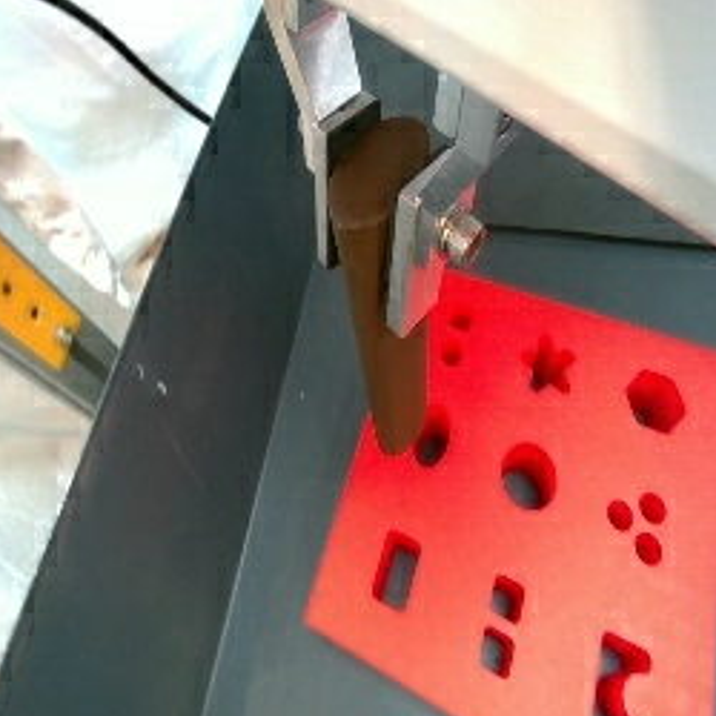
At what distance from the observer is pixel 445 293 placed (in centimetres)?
36.7

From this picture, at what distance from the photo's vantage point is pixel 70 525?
0.823ft

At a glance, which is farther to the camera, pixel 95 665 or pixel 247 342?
pixel 247 342

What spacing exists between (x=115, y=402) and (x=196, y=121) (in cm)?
22.4

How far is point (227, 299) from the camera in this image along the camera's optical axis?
35.9 cm

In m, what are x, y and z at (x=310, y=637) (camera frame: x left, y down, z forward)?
(0.036, 0.160, 0.339)

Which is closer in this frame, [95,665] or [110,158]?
[95,665]

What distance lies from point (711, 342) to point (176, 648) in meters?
0.450

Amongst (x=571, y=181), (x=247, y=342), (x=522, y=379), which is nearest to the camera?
(x=522, y=379)

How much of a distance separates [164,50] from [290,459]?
28.2 cm

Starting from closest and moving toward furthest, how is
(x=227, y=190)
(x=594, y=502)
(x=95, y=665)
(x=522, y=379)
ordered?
(x=95, y=665) < (x=594, y=502) < (x=522, y=379) < (x=227, y=190)

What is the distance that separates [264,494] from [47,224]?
21.9cm

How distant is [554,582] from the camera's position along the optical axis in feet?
0.919

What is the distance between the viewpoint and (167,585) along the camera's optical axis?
0.308m

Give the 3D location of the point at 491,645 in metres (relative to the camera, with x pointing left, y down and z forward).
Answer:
(-0.091, 0.148, 0.306)

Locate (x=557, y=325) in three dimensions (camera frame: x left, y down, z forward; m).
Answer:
(-0.150, -0.019, 0.341)

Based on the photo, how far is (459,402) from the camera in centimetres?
33.3

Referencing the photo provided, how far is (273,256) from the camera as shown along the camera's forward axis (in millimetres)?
408

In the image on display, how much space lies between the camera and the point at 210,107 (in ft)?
1.336

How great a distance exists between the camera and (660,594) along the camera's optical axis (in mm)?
268

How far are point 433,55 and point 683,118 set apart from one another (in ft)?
0.125

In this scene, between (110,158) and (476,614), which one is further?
(110,158)

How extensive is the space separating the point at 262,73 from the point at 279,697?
379mm
